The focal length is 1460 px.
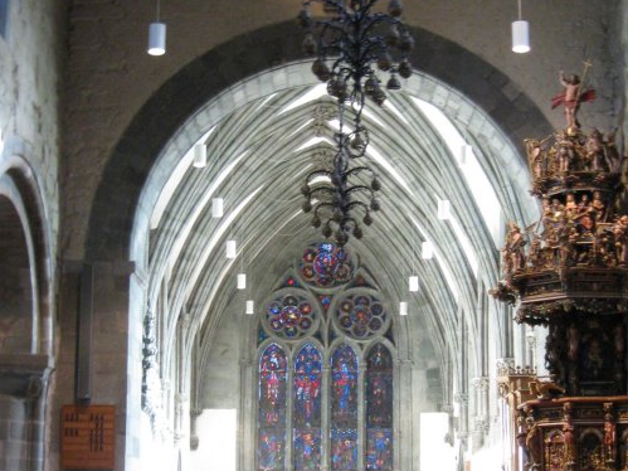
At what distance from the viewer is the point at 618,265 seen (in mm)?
14032

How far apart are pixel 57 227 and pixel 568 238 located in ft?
19.6

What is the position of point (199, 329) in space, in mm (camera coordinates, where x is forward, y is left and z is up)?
(34805, 2713, -2222)

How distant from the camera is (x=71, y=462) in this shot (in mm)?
16456

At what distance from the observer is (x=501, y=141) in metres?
17.0

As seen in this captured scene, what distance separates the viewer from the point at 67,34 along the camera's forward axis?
56.3 feet

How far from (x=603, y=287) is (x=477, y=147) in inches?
287

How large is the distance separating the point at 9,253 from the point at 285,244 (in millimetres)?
20932

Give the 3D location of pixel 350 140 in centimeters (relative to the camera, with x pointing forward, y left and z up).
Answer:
(1495, -37, 97)

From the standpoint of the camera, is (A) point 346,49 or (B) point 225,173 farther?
(B) point 225,173

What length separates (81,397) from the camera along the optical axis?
16.6 meters

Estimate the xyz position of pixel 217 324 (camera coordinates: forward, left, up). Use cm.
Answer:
(3639, 240, -220)

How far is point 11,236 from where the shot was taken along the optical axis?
1554 cm

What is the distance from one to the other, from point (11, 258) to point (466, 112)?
18.0 ft

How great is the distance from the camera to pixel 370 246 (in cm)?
3573

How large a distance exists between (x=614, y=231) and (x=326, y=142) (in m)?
16.0

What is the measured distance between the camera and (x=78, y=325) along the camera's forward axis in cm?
1678

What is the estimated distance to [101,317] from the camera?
55.4 ft

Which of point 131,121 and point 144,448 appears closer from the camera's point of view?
point 131,121

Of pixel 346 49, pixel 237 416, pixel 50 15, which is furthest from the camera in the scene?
pixel 237 416

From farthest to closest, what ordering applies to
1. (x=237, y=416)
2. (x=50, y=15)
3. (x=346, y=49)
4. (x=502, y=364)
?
(x=237, y=416), (x=502, y=364), (x=50, y=15), (x=346, y=49)

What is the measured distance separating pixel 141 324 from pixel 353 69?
7345mm

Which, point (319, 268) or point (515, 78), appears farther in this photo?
point (319, 268)
